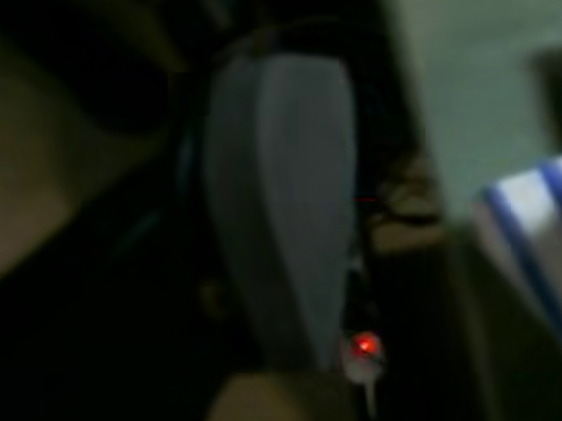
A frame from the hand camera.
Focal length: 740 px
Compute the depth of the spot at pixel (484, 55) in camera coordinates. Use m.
In this image, the depth of the spot at pixel (484, 55) is roughly 0.246 metres.

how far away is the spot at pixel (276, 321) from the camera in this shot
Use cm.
The z-distance from the camera to the spot at pixel (276, 321) is 9.4 centimetres.

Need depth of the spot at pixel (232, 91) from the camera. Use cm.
The distance between the lens and the spot at pixel (232, 91) is 9.0 centimetres.

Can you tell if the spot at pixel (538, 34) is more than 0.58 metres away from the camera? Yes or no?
No

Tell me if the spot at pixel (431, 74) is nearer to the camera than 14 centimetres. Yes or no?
No

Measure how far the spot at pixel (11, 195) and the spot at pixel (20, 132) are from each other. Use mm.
Between the spot at pixel (11, 195) and the spot at pixel (20, 132), the distance is 93 millimetres.

